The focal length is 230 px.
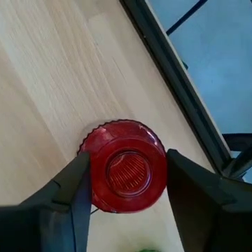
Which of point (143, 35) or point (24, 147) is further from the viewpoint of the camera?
point (143, 35)

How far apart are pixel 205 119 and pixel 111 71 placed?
0.143 metres

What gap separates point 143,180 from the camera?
10.5 cm

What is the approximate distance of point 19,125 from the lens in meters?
0.214

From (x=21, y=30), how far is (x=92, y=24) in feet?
0.273

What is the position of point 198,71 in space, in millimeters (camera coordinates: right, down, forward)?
(415, -319, 1358)

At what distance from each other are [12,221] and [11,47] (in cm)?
22.7

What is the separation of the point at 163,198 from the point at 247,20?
1565 mm

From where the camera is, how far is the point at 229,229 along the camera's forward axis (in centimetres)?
6.3

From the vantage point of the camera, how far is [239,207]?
63 mm

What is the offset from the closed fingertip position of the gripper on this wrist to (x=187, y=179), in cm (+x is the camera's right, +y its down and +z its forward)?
(2.2, 0.1, -2.5)

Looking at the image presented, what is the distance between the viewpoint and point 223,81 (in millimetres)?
1404

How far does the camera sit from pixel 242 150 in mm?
332

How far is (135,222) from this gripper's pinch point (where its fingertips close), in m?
0.207

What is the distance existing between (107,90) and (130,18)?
119 millimetres

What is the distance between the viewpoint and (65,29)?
234 millimetres

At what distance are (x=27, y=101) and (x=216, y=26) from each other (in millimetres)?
1460

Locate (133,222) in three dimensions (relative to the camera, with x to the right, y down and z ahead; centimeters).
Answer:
(0.9, 12.3, 28.8)

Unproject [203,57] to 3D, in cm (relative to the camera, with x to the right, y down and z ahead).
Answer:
(44.7, -40.3, 137.0)

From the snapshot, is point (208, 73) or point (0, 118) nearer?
point (0, 118)

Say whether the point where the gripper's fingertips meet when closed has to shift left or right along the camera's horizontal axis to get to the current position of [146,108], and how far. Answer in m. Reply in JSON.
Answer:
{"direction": "right", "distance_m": 0.023}

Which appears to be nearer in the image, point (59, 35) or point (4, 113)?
point (4, 113)

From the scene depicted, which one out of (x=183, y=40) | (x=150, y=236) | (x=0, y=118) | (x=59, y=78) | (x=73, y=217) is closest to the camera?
(x=73, y=217)

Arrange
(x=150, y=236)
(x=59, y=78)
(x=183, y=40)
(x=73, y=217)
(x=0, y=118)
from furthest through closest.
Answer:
(x=183, y=40) > (x=150, y=236) > (x=59, y=78) > (x=0, y=118) > (x=73, y=217)

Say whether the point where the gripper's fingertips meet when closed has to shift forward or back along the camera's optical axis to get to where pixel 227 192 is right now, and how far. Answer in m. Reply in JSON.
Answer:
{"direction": "back", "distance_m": 0.040}

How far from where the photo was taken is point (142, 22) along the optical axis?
0.975 feet

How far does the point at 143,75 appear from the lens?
291 mm
